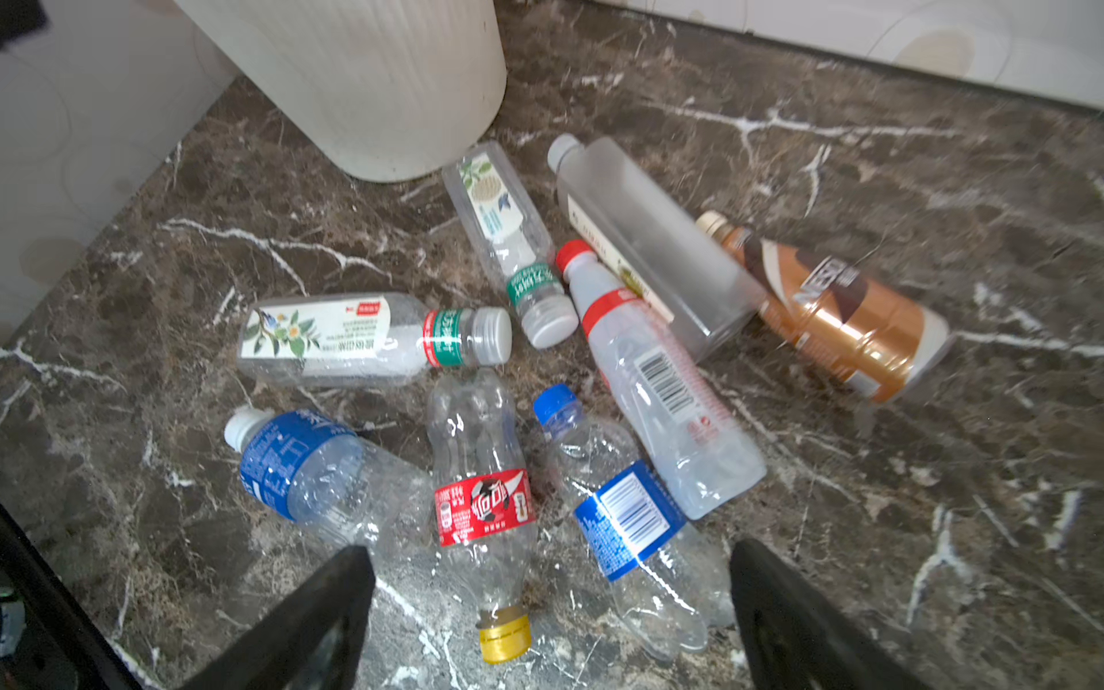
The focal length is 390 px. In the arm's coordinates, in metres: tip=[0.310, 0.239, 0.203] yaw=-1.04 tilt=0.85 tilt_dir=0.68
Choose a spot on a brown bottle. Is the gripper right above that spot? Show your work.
Brown bottle: pixel (864, 332)
Going straight down, the gripper lands at: (589, 527)
Error right in the picture ≈ 0.165 m
Error up in the picture ≈ 0.098 m
Picture right, in the arm's axes = (cos(yaw), sin(yaw)) = (cos(-1.04), sin(-1.04)) = (0.506, -0.862)
Picture up, in the arm's axes = (-sin(yaw), cos(yaw)) = (0.862, 0.506)
Move = error right * picture right + error up * picture up = 0.165 * (0.506, -0.862) + 0.098 * (0.862, 0.506) = (0.168, -0.093) m
Goal = tip + move = (0.310, 0.239) + (0.168, -0.093) = (0.478, 0.146) m
Length of the move = sqrt(0.168^2 + (-0.093)^2) = 0.192 m
Lined up (within 0.02 m)? 0.192 >= 0.02, so no
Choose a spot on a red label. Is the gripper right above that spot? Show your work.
Red label: pixel (485, 506)
Going straight down, the gripper lands at: (589, 527)
Error right in the picture ≈ -0.060 m
Error up in the picture ≈ 0.011 m
Picture right, in the arm's axes = (cos(yaw), sin(yaw)) = (cos(-1.04), sin(-1.04)) = (0.506, -0.862)
Picture up, in the arm's axes = (-sin(yaw), cos(yaw)) = (0.862, 0.506)
Move = error right * picture right + error up * picture up = -0.060 * (0.506, -0.862) + 0.011 * (0.862, 0.506) = (-0.021, 0.057) m
Goal = tip + move = (0.310, 0.239) + (-0.021, 0.057) = (0.289, 0.296) m
Length of the move = sqrt((-0.021)^2 + 0.057^2) = 0.061 m
Lined up (within 0.02 m)? 0.061 >= 0.02, so no
